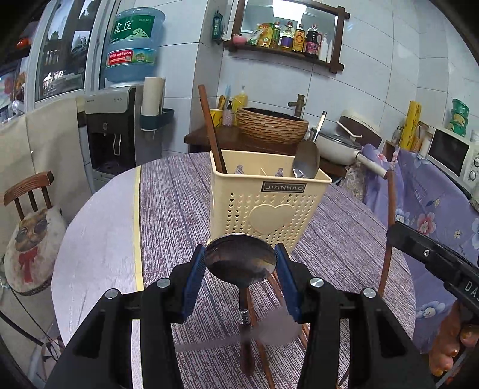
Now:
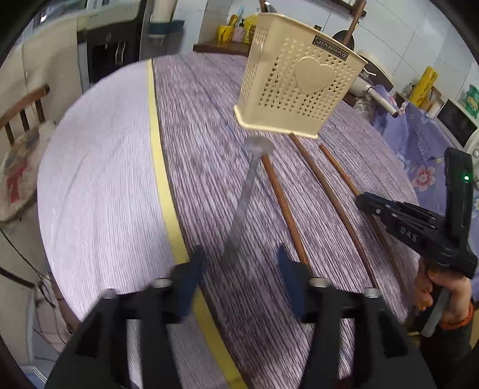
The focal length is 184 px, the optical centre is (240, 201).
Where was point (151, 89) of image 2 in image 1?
[136, 218]
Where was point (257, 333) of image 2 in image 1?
out of view
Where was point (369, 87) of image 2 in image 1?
[357, 153]
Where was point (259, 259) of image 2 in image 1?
[217, 384]
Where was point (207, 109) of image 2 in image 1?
[183, 247]
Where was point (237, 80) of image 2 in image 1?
hidden
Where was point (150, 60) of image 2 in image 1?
[139, 169]
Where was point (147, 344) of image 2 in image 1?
on the gripper
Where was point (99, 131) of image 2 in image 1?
[96, 266]
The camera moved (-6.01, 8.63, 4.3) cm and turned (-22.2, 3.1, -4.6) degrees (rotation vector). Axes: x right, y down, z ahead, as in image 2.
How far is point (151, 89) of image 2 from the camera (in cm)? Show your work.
Match in image 1: (136, 218)
Lens distortion: too large to triangulate
Depth ≈ 23.7 cm
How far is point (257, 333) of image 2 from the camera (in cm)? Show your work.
Match in image 1: out of view, so can't triangulate
Depth ≈ 10.3 cm
